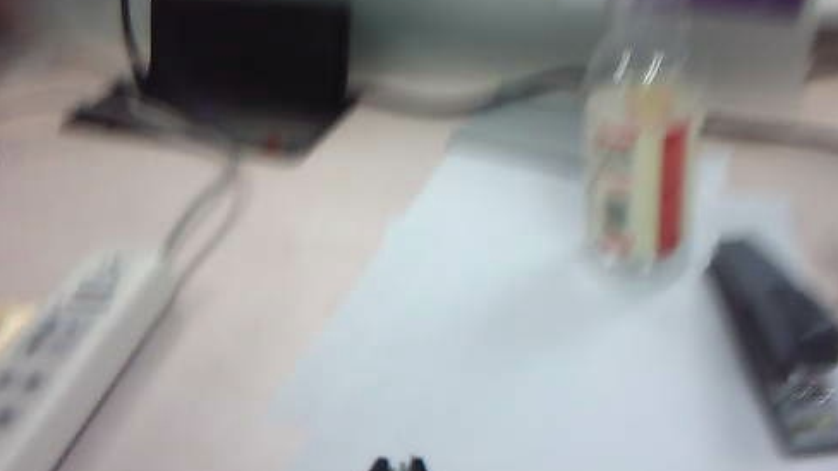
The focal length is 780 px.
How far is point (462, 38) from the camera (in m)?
0.689
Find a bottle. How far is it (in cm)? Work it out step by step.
Position in the image: (641, 124)
Edge pixels: (586, 89), (694, 89)
Span in pixels = 694 - 586 = 108 px
Actual span ~ 5.7 cm
Distance from the camera = focal length * actual span / span in pixels = 780 * 5.7 / 108 = 41.2 cm
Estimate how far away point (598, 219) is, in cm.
45.9
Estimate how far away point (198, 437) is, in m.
0.410
